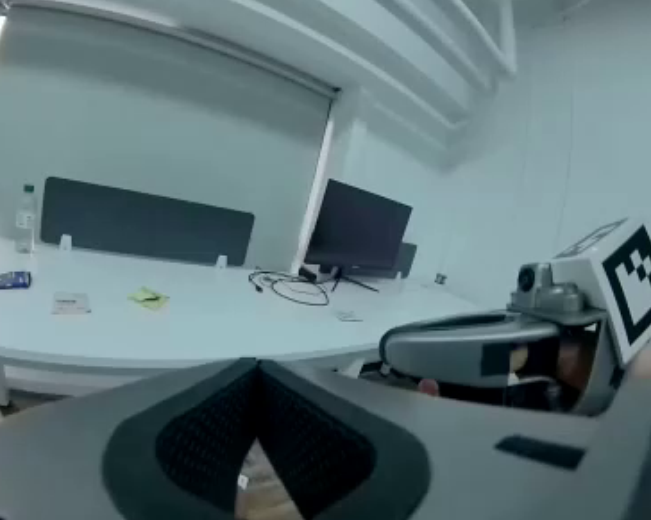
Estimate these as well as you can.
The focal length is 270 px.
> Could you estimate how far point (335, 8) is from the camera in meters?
0.951
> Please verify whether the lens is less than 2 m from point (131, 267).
yep
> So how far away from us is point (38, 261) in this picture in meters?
0.507
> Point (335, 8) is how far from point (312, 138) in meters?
0.678
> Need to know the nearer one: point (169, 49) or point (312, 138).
point (169, 49)
